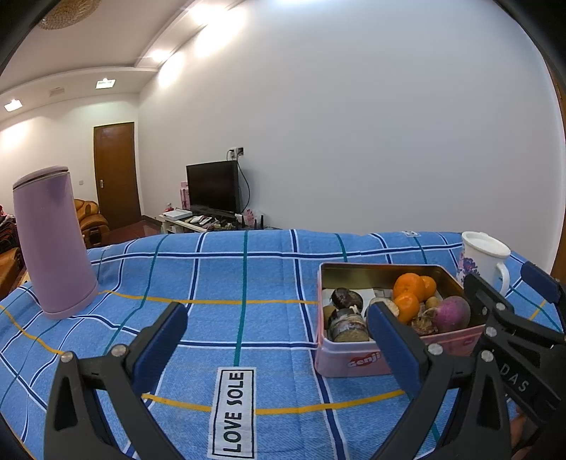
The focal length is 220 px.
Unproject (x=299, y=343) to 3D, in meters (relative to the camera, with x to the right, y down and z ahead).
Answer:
(0.024, 0.110, 0.216)

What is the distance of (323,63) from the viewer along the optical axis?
3.481 ft

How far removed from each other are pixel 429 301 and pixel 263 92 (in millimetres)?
1764

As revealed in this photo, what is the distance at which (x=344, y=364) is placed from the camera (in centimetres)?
16.3

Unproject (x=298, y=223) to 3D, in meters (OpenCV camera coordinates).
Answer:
(0.156, -0.136, 1.572)

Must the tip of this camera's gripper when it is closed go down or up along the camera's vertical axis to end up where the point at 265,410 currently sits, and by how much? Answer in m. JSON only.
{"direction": "down", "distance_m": 0.104}

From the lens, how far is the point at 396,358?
72 mm

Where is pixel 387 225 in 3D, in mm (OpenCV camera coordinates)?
(660, -97, 1171)

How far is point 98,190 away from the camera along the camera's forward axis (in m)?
2.96

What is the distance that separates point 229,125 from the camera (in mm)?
1731

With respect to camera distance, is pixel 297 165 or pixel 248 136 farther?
pixel 248 136

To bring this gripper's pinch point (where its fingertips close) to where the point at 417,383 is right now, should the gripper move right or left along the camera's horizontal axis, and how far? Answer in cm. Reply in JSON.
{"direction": "right", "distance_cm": 5.0}

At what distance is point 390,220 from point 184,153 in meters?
2.32

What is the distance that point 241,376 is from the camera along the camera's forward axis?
0.565 feet

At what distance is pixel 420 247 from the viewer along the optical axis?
0.33 m

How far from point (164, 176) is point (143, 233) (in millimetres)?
1095

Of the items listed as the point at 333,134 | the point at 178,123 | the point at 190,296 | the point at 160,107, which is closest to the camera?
the point at 190,296

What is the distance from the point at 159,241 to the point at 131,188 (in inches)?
170.20

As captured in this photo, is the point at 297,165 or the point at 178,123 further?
the point at 178,123

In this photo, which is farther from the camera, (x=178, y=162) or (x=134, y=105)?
(x=134, y=105)

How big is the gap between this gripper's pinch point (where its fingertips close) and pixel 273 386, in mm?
100

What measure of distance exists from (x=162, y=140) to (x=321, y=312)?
334.6 cm

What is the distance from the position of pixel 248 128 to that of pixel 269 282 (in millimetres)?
1651

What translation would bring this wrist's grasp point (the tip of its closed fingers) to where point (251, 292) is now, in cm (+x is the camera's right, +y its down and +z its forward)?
(-3.6, 3.6, 16.9)

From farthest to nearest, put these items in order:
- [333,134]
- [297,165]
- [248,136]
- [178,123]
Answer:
[178,123]
[248,136]
[297,165]
[333,134]

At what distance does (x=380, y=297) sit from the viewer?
0.28m

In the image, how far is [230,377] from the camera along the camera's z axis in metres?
0.17
